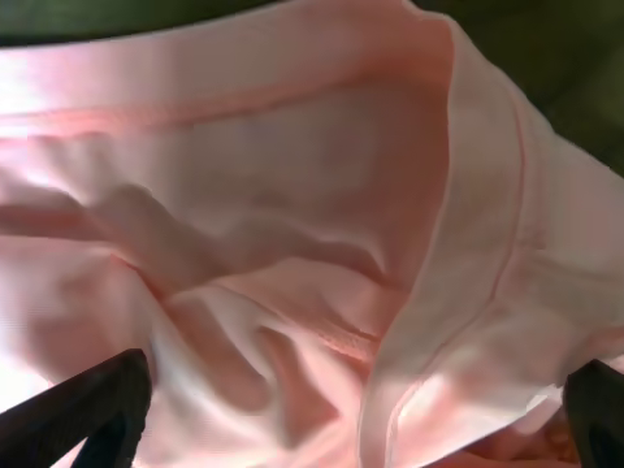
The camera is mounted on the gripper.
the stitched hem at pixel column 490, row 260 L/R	Right
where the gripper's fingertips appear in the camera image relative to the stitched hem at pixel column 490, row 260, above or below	Below
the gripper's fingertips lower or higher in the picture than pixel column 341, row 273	Lower
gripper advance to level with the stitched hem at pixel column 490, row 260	0.3in
